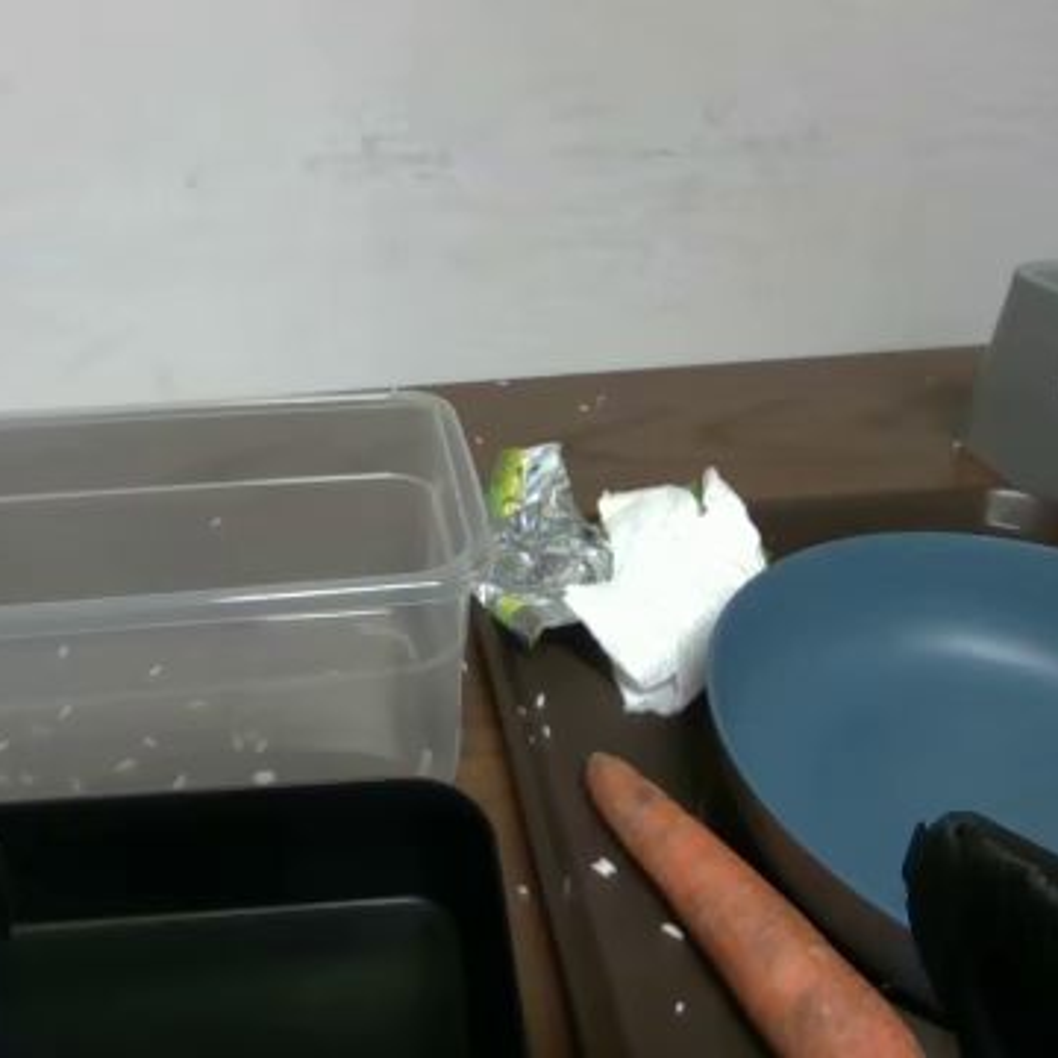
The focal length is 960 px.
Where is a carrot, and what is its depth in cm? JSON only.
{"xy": [818, 1012], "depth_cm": 22.3}
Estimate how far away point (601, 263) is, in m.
0.601
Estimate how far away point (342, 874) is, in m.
0.276
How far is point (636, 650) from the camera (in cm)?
35.3
